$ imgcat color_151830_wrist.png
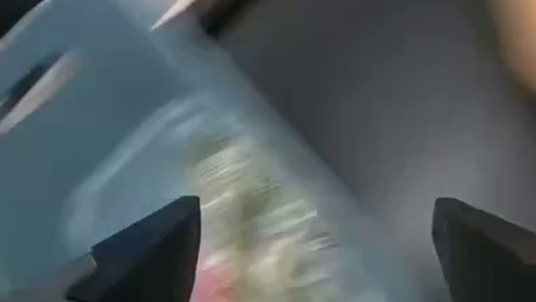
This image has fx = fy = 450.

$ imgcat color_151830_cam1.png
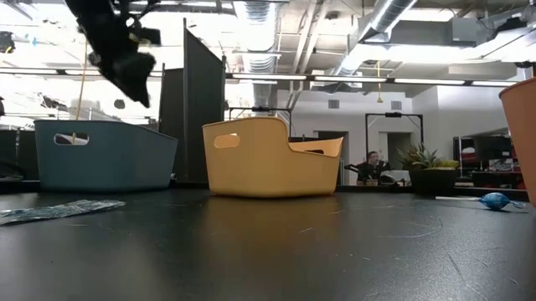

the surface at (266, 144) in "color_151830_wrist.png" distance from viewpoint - 28.6 cm.
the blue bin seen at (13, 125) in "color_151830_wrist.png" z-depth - 28.4 cm.
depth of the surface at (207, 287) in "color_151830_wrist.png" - 27.1 cm.
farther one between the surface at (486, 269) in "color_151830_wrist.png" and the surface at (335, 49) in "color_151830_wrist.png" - The surface at (335, 49) in "color_151830_wrist.png".
